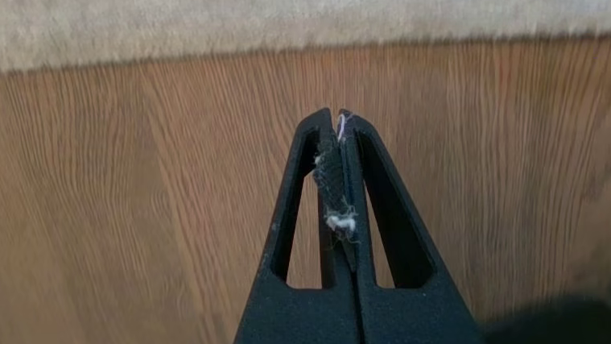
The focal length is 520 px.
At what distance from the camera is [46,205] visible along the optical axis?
50.8 cm

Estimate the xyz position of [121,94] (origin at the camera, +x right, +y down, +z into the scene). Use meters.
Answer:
(-0.160, -0.067, 0.450)

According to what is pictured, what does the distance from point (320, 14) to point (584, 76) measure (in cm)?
22.2

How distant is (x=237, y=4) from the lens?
40.1 centimetres

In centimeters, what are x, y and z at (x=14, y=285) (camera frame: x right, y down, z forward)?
(-31.5, 12.3, 56.1)

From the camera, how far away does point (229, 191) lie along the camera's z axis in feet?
1.62

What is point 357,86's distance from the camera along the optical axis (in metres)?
0.44

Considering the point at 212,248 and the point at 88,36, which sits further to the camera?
the point at 212,248

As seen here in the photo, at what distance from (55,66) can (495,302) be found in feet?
1.57

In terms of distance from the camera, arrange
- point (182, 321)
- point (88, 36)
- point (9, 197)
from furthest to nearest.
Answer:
point (182, 321) > point (9, 197) > point (88, 36)

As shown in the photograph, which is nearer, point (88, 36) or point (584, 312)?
point (88, 36)

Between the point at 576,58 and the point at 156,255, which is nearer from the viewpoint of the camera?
the point at 576,58

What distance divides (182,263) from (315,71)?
24.3cm

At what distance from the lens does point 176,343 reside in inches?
23.25

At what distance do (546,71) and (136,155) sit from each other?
0.36 metres

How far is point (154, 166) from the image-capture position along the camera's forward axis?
1.584ft

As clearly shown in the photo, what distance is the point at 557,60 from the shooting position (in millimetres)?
426

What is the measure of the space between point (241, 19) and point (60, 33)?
0.488 feet

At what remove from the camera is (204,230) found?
516 millimetres

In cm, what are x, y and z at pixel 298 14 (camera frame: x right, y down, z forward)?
(-0.6, -12.2, 40.3)

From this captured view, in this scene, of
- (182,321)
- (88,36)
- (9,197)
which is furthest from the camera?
(182,321)

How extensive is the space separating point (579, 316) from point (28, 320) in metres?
0.58

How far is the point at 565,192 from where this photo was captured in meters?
0.48
